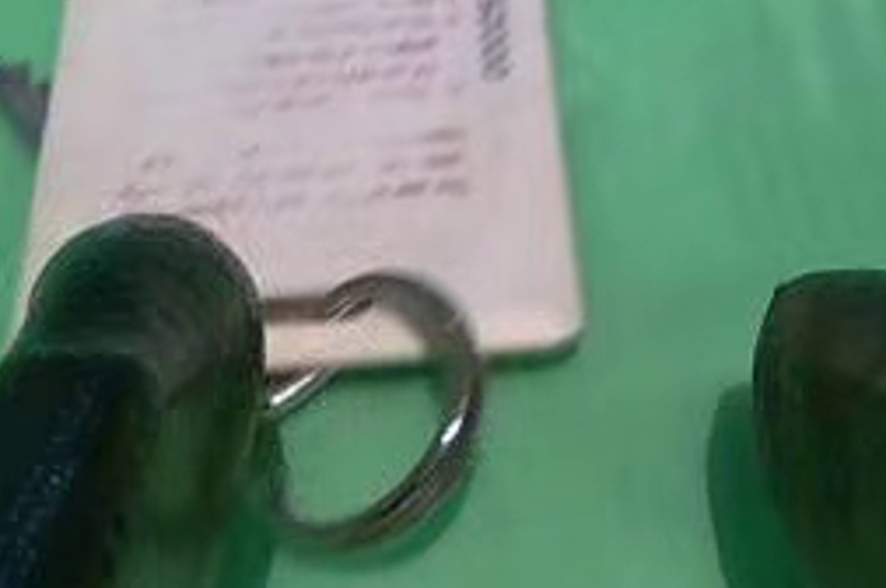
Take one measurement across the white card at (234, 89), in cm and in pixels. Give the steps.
Physical size ≈ 5.3 cm
Endpoints: (50, 112), (547, 51)
Apparent size = √((547 − 50)² + (112 − 51)²) = 501 px
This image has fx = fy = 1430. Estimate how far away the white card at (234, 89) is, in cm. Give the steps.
Depth = focal length × physical size ÷ apparent size = 1430 × 5.3 ÷ 501 = 15.1 cm
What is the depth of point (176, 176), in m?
0.145
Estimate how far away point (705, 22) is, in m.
0.154
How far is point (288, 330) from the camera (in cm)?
13.0
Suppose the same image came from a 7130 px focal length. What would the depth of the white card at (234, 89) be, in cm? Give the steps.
Depth = focal length × physical size ÷ apparent size = 7130 × 5.3 ÷ 501 = 75.4 cm
